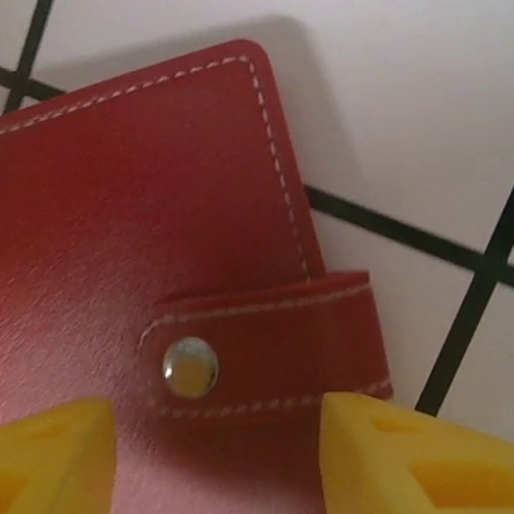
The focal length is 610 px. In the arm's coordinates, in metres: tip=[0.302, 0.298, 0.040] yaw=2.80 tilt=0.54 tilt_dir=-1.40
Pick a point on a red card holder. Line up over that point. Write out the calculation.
Red card holder: at (106, 225)
Spot straight below the gripper: (230, 410)
Offset right in the picture: about -0.023 m
Offset up in the picture: about 0.030 m
Picture right, in the arm's axes = (cos(yaw), sin(yaw)) = (cos(2.80), sin(2.80)) = (-0.942, 0.335)
Picture up, in the arm's axes = (-sin(yaw), cos(yaw)) = (-0.335, -0.942)
Move = offset right * picture right + offset up * picture up = -0.023 * (-0.942, 0.335) + 0.030 * (-0.335, -0.942) = (0.012, -0.036) m
Goal = tip + move = (0.302, 0.298) + (0.012, -0.036) = (0.314, 0.262) m
Length of the move = sqrt(0.012^2 + (-0.036)^2) = 0.038 m
Already lined up (within 0.02 m)? 0.038 >= 0.02, so no
